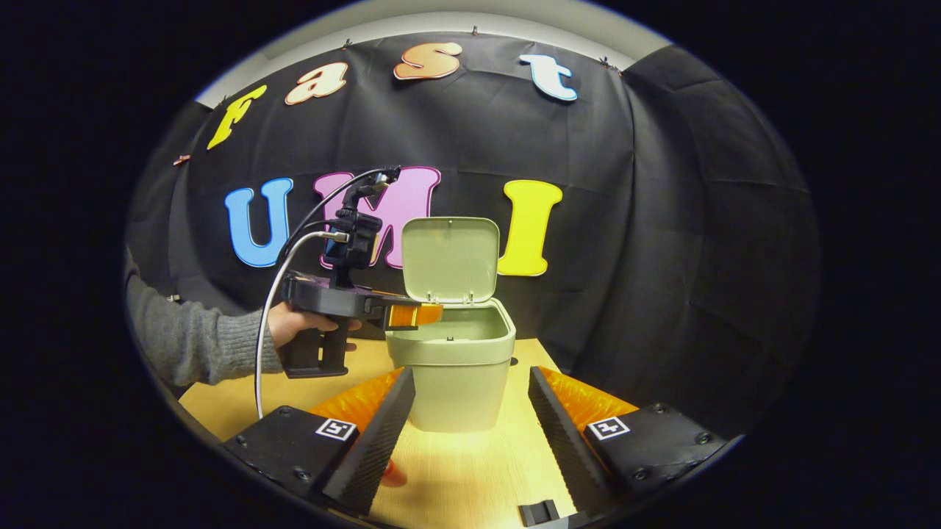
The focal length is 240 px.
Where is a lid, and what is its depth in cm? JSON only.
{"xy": [449, 243], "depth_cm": 45.2}
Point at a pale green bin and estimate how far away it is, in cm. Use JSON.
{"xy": [456, 351], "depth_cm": 29.9}
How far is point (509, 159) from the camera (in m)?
0.543
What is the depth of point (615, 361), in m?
0.620
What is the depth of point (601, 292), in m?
0.699
